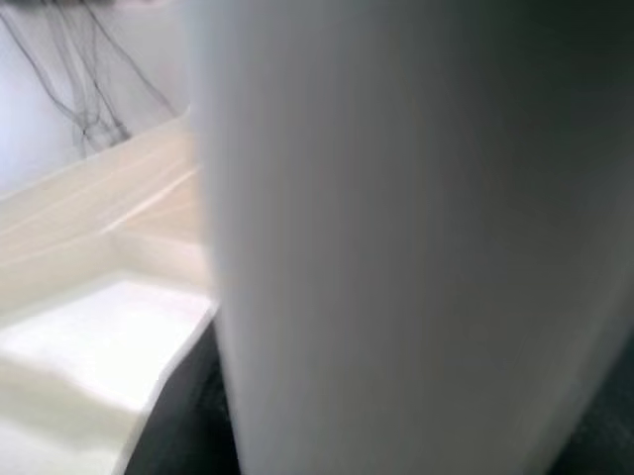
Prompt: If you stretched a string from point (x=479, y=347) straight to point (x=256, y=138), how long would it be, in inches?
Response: Roughly 1.8 in.

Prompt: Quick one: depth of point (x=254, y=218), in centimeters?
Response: Estimated at 6.1 cm.

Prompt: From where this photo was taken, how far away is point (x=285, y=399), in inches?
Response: Roughly 2.7 in from the viewpoint.

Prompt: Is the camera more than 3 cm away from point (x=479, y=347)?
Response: Yes

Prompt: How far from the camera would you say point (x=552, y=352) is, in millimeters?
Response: Close to 62 mm.

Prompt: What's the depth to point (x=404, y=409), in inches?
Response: The camera is 2.7 in from point (x=404, y=409).

